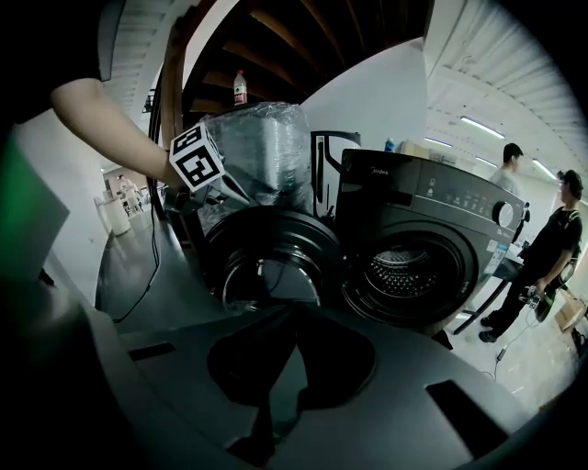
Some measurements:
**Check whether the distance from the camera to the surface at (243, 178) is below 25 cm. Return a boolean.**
False

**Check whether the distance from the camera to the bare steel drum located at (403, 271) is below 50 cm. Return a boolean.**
False

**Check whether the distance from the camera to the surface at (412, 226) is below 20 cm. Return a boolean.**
False

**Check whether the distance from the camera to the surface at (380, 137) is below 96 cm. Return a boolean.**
False

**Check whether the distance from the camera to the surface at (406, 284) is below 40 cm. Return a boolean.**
False

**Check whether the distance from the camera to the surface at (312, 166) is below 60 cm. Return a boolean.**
False

